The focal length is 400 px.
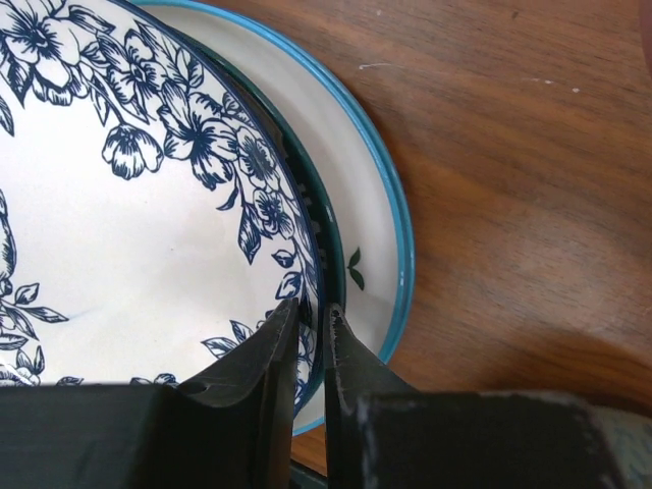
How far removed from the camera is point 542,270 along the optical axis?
16.6 centimetres

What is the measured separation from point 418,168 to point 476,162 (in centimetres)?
2.3

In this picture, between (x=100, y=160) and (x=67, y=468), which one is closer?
(x=67, y=468)

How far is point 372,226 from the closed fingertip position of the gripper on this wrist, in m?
0.048

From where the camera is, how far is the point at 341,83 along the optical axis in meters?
0.162

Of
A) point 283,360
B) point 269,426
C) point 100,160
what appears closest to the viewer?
point 269,426

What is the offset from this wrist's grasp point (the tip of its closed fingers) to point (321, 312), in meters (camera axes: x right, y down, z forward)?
(0.004, 0.000, 0.000)

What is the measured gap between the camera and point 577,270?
16.2cm

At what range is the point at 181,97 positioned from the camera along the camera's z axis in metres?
0.144

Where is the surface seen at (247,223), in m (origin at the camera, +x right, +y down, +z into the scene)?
(-0.035, -0.010, 0.160)

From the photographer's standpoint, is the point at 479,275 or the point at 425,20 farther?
the point at 479,275

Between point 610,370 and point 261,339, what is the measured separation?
6.21 inches

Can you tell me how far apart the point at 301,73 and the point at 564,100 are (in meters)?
0.100

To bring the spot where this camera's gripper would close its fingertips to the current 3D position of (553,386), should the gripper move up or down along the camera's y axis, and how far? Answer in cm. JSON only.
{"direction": "down", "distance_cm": 3.9}

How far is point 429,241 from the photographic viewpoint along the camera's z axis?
176 mm

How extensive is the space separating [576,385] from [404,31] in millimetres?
169

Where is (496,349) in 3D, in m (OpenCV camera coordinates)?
(0.076, 0.047, 0.183)

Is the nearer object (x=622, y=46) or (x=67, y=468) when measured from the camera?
(x=67, y=468)

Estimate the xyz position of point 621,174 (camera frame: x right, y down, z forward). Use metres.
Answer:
(0.108, -0.027, 0.147)

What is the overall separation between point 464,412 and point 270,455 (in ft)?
0.199

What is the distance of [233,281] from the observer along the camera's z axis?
0.565ft

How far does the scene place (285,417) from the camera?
0.107m

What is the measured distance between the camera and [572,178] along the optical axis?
0.152 metres

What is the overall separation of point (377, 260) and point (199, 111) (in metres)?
0.093

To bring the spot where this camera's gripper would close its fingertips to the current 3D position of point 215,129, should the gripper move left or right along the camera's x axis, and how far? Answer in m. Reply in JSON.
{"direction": "left", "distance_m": 0.035}

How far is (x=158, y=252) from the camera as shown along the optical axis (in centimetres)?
18.1

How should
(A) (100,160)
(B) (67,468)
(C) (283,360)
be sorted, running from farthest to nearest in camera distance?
(A) (100,160)
(C) (283,360)
(B) (67,468)
